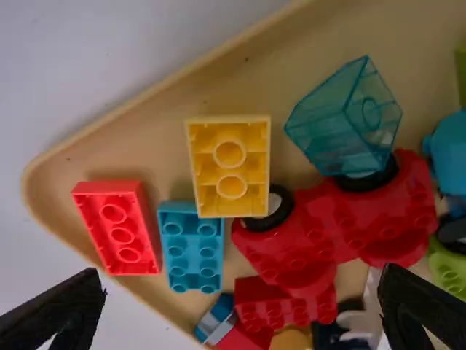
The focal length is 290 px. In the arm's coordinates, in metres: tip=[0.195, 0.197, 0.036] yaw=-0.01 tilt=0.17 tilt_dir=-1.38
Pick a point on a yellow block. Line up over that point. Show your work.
Yellow block: at (258, 168)
Going straight down, the gripper lands at: (237, 200)
Error right in the image ≈ 0.010 m
Error up in the image ≈ 0.014 m
Image right, in the arm's axes = (cos(yaw), sin(yaw)) = (cos(-0.01), sin(-0.01)) = (1.000, -0.010)
Image up, in the arm's axes = (-sin(yaw), cos(yaw)) = (0.010, 1.000)
Move = error right · image right + error up · image up = 0.010 · (1.000, -0.010) + 0.014 · (0.010, 1.000) = (0.010, 0.014) m
Target = tip + move = (0.195, 0.197) + (0.010, 0.014) = (0.205, 0.211) m
Distance to move = √(0.010² + 0.014²) = 0.017 m
Lined up before moving (within 0.02 m)? 0.017 < 0.02, so yes
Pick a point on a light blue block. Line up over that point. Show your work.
Light blue block: at (193, 249)
Going straight down, the gripper lands at: (237, 200)
Error right in the image ≈ -0.024 m
Error up in the image ≈ -0.035 m
Image right, in the arm's axes = (cos(yaw), sin(yaw)) = (cos(-0.01), sin(-0.01)) = (1.000, -0.010)
Image up, in the arm's axes = (-sin(yaw), cos(yaw)) = (0.010, 1.000)
Move = error right · image right + error up · image up = -0.024 · (1.000, -0.010) + (-0.035) · (0.010, 1.000) = (-0.024, -0.035) m
Target = tip + move = (0.195, 0.197) + (-0.024, -0.035) = (0.171, 0.162) m
Distance to move = √((-0.024)² + (-0.035)²) = 0.042 m
Lined up before moving (within 0.02 m)? 0.042 ≥ 0.02, so no
